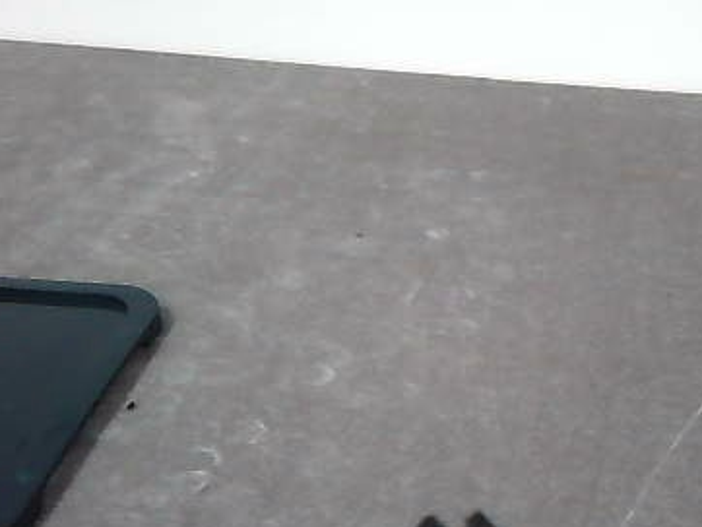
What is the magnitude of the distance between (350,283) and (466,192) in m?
0.123

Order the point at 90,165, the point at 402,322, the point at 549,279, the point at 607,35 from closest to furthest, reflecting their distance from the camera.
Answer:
the point at 402,322
the point at 549,279
the point at 90,165
the point at 607,35

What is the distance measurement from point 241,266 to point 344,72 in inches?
12.28

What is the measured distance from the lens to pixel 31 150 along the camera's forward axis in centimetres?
55.9

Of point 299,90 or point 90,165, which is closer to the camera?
point 90,165

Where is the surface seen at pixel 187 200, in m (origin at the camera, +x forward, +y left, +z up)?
(0.497, 0.089, 0.034)

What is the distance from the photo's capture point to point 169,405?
337 millimetres

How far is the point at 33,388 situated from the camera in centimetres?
34.2

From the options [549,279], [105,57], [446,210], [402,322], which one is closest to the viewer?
[402,322]

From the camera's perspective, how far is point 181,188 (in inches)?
20.09

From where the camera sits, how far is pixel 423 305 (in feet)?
1.310

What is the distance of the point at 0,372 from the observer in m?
0.351

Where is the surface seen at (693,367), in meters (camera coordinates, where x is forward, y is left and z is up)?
(0.352, -0.143, -0.043)

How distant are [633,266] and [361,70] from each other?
343mm

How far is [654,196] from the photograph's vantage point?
1.653ft

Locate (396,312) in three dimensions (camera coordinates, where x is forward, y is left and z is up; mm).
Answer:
(393, -20, -22)

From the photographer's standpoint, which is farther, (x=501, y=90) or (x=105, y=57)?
(x=105, y=57)

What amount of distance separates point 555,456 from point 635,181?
266mm

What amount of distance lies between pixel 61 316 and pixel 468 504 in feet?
0.647

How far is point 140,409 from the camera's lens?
0.334 meters

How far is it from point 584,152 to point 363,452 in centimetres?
32.4

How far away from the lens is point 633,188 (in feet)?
1.681
